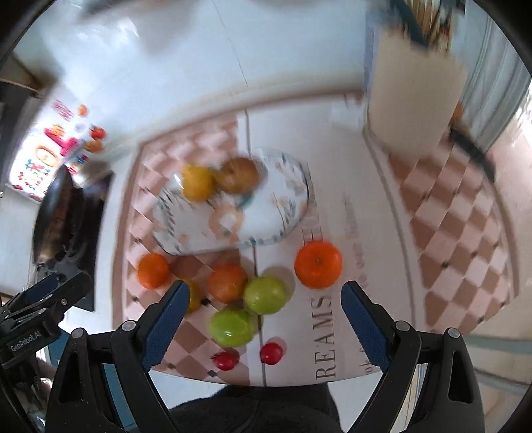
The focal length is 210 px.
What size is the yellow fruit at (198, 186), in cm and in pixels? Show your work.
Physical size ≈ 5.8 cm
Endpoints: (196, 164), (200, 201)
Apparent size = √((200 - 196)² + (201 - 164)²) = 37 px
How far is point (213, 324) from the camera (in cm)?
23.9
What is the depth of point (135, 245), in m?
0.366
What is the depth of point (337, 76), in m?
0.355
